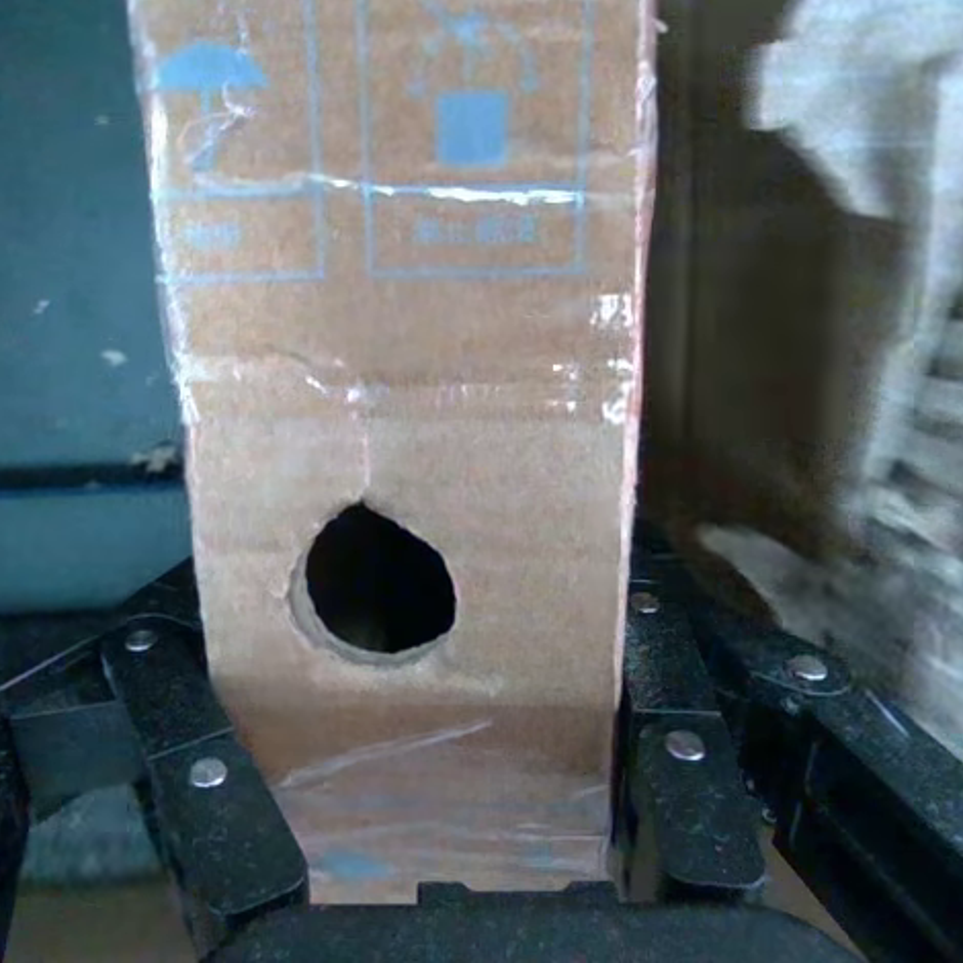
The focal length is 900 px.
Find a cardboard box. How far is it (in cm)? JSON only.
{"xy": [402, 123], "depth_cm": 8.7}
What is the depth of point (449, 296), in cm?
9.1
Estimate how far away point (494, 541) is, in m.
0.099
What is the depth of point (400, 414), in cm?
9.5
